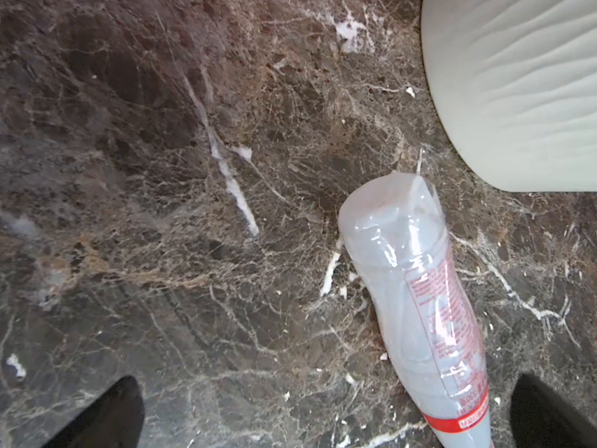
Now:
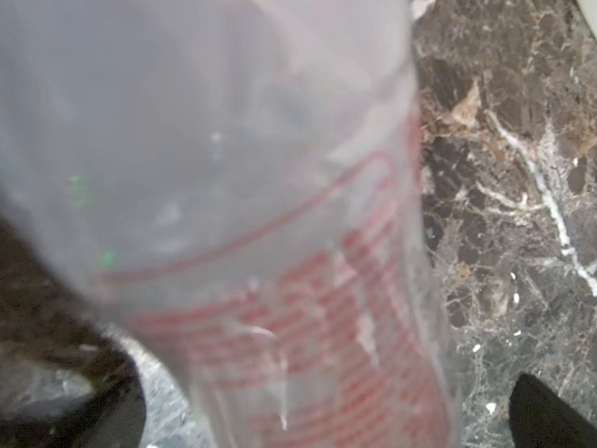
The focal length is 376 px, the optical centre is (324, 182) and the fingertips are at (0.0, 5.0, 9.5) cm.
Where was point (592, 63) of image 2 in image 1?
[491, 194]
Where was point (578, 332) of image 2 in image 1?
[537, 345]
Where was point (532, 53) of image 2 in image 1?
[460, 200]
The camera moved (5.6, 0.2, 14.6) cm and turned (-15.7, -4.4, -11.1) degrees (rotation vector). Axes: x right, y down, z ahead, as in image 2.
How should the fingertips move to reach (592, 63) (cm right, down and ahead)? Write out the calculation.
In image 1: (491, 194)
Lens distortion: small, but non-square pixels can throw off triangulation
Depth by eye ≈ 16.3 cm
Right of the camera ≈ 11.6 cm
Down from the camera ≈ -4.8 cm
From the fingertips = (right, down, depth) - fingertips = (11.6, -4.8, 16.3) - (0.0, 5.0, 9.5) = (11.6, -9.8, 6.8) cm
Is that point where the fingertips would close? no
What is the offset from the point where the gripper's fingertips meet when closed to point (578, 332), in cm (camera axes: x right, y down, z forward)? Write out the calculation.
In image 1: (537, 345)
Lens distortion: small, but non-square pixels can throw off triangulation
Depth by eye ≈ 21.3 cm
Right of the camera ≈ 14.5 cm
Down from the camera ≈ 8.0 cm
From the fingertips = (right, down, depth) - fingertips = (14.5, 8.0, 21.3) - (0.0, 5.0, 9.5) = (14.5, 3.0, 11.8) cm
Is that point where the fingertips would close? no
